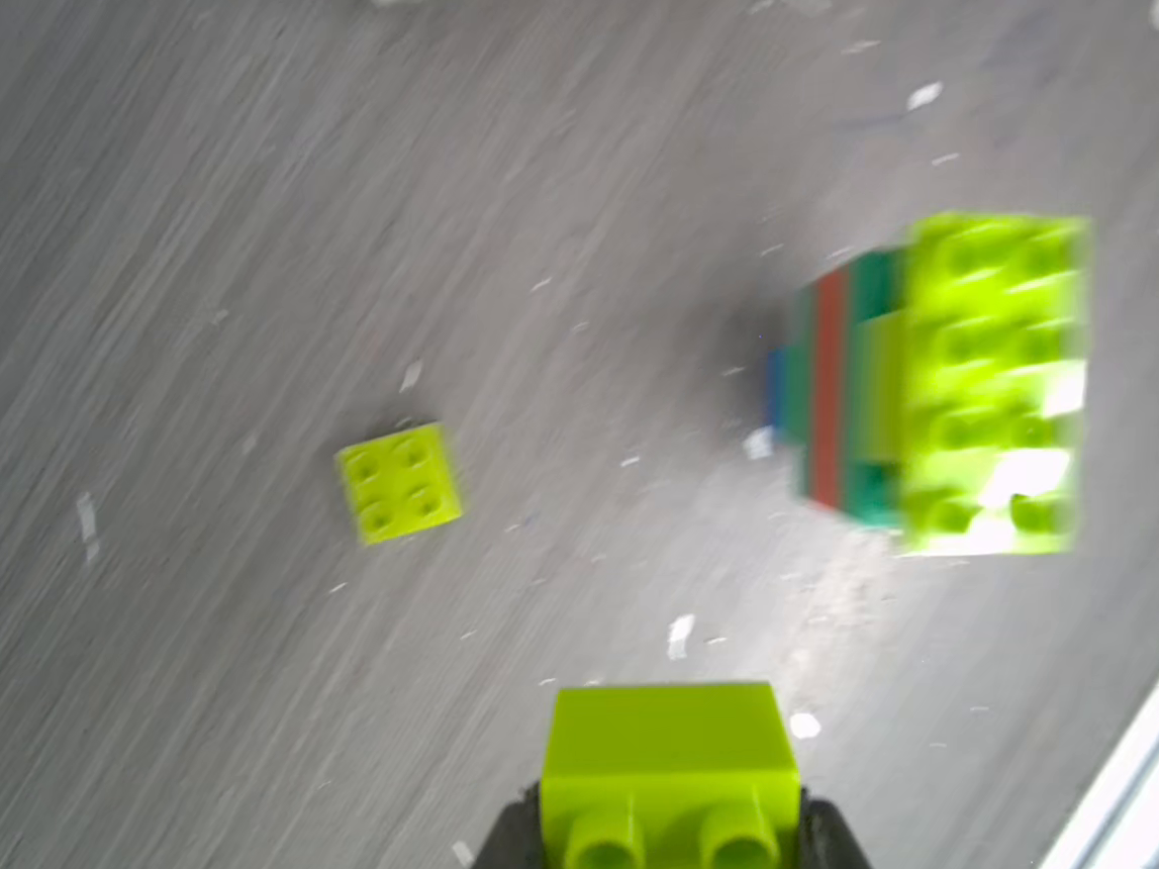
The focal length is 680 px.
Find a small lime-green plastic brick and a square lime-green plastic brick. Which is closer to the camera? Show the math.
Small lime-green plastic brick: at (399, 481), depth ≈ 22.8 cm
Square lime-green plastic brick: at (669, 793), depth ≈ 7.6 cm
Comparison: 7.6 < 22.8
Closer: square lime-green plastic brick
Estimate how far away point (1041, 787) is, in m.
0.280
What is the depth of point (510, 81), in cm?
24.1
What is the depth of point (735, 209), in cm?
25.1
